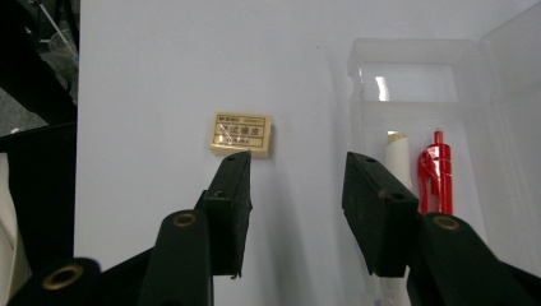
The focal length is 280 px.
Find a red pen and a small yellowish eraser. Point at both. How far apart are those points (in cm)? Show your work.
Red pen: at (434, 157), depth ≈ 14.8 cm
Small yellowish eraser: at (241, 130), depth ≈ 15.4 cm
Offset across the image ≈ 10.5 cm
Depth offset = 15.4 − 14.8 = 0.6 cm
Distance = √(offset across the image² + depth offset²) = √(10.5² + 0.6²) = 10.5 cm
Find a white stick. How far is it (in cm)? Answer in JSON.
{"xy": [70, 46], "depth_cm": 100.2}
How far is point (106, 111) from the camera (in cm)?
17.4
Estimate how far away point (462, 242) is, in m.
0.061
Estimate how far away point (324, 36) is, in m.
0.189
